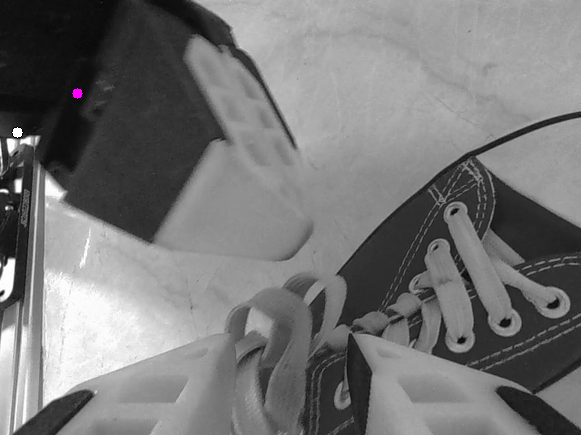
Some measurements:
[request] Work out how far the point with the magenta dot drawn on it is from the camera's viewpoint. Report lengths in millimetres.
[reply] approximately 99 mm
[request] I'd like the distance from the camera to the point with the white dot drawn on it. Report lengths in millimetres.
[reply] approximately 105 mm
